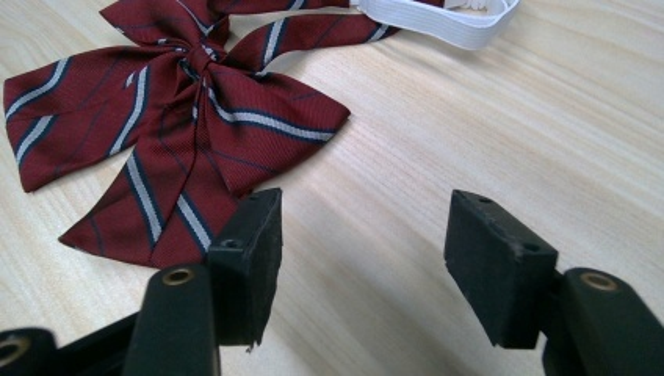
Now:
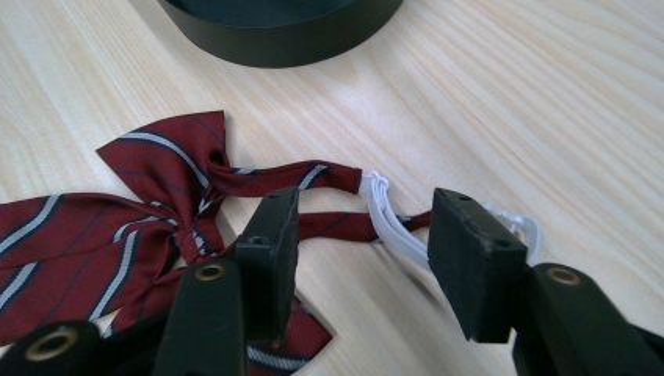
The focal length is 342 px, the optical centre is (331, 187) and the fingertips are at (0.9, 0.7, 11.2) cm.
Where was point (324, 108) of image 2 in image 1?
out of view
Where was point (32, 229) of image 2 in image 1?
[45, 90]
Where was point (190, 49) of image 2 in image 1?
out of view
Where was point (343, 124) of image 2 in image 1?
out of view
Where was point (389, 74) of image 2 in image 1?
out of view
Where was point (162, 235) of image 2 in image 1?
[172, 65]
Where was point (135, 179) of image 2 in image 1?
[138, 28]
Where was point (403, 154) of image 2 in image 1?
out of view
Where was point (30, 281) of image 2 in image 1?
[49, 130]
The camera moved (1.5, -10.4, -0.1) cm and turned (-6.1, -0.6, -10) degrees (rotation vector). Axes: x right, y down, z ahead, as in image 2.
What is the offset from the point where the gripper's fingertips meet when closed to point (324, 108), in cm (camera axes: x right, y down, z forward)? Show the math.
Match in image 1: out of view, so can't triangulate
Depth: about 17.2 cm
Right of the camera = (x - centre x) * depth / focal length = (324 - 331) * 17.2 / 342 = -0.4 cm
Down from the camera = (y - centre y) * depth / focal length = (108 - 187) * 17.2 / 342 = -4.0 cm
From the fingertips = (right, down, depth) - fingertips = (-0.4, -4.0, 17.2) - (0.9, 0.7, 11.2) = (-1.3, -4.7, 6.0) cm
Is that point where the fingertips would close? no
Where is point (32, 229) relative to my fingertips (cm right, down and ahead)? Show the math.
Match in image 1: (45, 90)
Lens distortion: small
Corrected for the turn = (45, 90) rotated by (6.1, 0.6, 10) degrees = (63, 0)
Disparity in y = 0 - 229 = -229 px
Pixels from centre = 0 - 187 = -187 px
Depth = (focal length * move down - pixels from centre * move ahead) / disparity = (342 * (-10.4) - (-187) * (-0.1)) / (-229) = (-3556.8 - 18.7) / (-229) = -3575.5 / (-229) = 15.6 cm
Right of the camera: about -13.8 cm
Down from the camera: about 1.9 cm
From the fingertips = (right, down, depth) - fingertips = (-13.8, 1.9, 15.6) - (0.9, 0.7, 11.2) = (-14.7, 1.2, 4.4) cm
Is that point where the fingertips would close? no
